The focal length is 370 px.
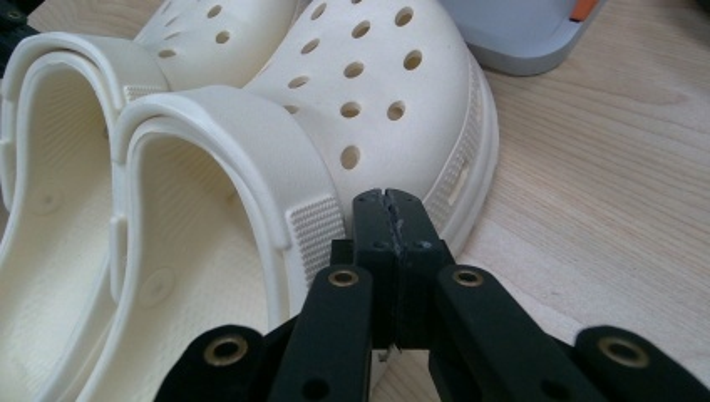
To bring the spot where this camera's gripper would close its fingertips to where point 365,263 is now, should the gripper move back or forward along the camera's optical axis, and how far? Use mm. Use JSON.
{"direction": "back", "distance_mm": 36}

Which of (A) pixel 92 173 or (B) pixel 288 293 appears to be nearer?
(B) pixel 288 293

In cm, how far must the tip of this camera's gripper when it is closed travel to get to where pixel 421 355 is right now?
6.9

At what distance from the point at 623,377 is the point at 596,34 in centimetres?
19.6

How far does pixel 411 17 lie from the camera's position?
147 millimetres

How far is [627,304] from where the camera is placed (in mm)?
136

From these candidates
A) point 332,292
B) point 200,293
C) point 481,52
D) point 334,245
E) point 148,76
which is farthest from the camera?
point 481,52

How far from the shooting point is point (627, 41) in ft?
0.592

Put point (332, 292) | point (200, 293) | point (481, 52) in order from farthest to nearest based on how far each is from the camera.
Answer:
point (481, 52), point (200, 293), point (332, 292)

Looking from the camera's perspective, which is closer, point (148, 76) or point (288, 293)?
point (288, 293)

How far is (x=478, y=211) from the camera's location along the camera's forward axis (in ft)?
0.531

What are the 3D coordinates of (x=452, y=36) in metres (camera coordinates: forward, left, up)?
(0.137, -0.037, 0.062)

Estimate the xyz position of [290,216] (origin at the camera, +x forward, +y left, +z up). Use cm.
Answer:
(8.2, 1.4, -0.4)

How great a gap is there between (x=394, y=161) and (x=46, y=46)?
14.3 centimetres

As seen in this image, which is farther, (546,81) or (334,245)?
(546,81)

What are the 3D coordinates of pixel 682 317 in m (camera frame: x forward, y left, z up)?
(0.130, -0.118, -0.042)

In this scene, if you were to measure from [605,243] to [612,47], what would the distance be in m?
0.104

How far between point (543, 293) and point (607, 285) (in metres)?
0.023

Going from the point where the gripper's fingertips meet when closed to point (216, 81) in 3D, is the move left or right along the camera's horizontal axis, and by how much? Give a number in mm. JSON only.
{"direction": "left", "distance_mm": 75}

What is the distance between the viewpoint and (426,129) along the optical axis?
11.5 cm

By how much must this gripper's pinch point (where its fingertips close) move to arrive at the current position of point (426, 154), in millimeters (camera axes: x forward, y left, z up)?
(1, -13, 21)

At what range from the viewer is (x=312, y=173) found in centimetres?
9.0

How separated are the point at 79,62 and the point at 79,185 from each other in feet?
0.273

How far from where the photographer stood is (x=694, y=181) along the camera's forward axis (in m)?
0.146

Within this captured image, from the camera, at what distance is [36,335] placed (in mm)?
189

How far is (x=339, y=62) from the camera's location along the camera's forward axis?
14.3 centimetres

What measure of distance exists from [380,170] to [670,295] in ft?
0.391
